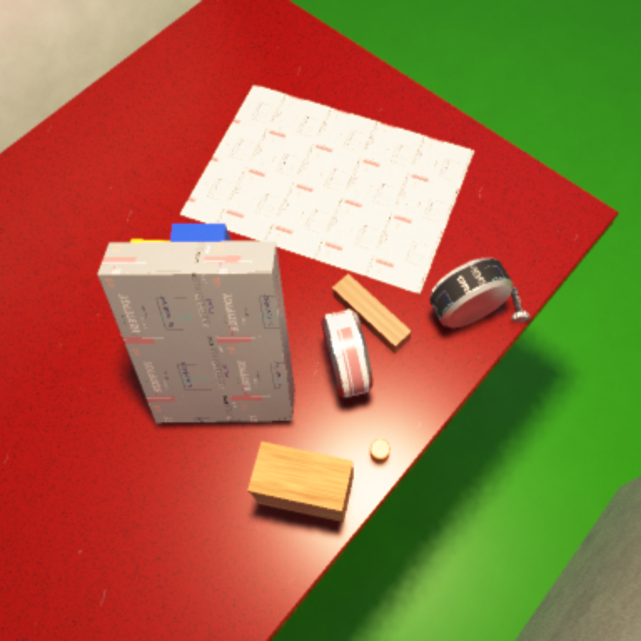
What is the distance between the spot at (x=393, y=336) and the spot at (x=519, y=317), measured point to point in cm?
14 centimetres.
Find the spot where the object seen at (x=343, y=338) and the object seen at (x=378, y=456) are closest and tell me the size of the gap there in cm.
5 centimetres.
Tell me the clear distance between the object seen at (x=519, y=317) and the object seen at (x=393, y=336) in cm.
11 centimetres.
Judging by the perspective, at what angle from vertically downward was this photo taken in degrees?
24 degrees.
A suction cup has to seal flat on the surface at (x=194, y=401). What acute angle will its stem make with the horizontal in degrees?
19 degrees.
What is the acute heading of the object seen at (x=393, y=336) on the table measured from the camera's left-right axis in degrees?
47 degrees.
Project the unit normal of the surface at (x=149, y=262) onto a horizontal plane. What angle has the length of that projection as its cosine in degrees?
71 degrees.
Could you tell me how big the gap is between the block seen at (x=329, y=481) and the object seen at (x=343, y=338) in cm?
7 centimetres.
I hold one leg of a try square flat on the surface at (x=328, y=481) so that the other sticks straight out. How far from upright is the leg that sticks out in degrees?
0 degrees.
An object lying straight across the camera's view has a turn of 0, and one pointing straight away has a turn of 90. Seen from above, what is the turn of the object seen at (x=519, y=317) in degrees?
84 degrees.
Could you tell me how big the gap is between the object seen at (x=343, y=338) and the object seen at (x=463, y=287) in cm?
8 centimetres.
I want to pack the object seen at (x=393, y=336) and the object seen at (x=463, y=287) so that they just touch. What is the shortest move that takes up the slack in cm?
3 centimetres.
